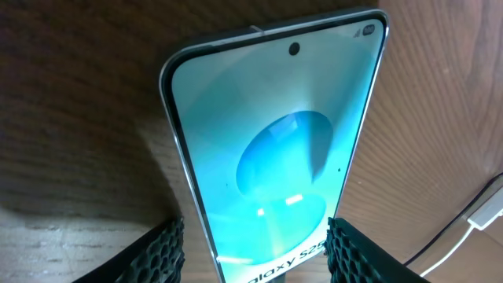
**Question:** What's the camera's distance to the phone?
**Answer:** Roughly 2.7 inches from the viewpoint.

**Question:** Say the move that gets the fingers lined up with the phone.
**Answer:** About 0.2 inches right and 2.2 inches up.

